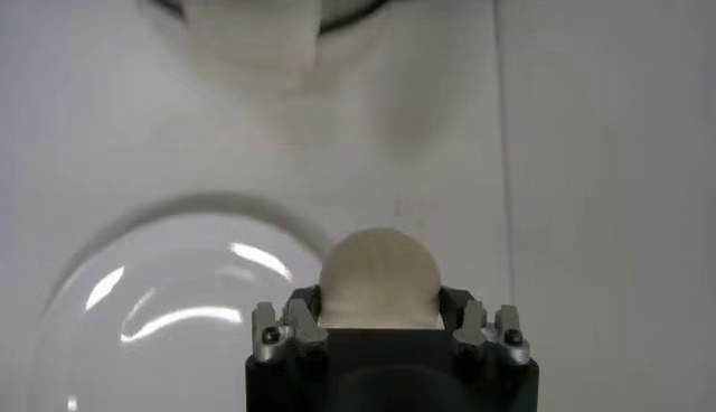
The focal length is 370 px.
**Question:** For this image, determine the depth of the spot at x=364, y=103.
**Answer:** That's 43.1 cm.

**Question:** If I'm looking through this camera, how far away is the spot at x=232, y=99?
**Answer:** The spot at x=232, y=99 sits about 40.2 cm away.

**Question:** Find the real distance, not the image one, between the spot at x=667, y=227 and the spot at x=371, y=127.
**Answer:** About 43.9 cm apart.

**Question:** Depth to the spot at x=371, y=127, please.
**Answer:** Estimated at 43.2 cm.

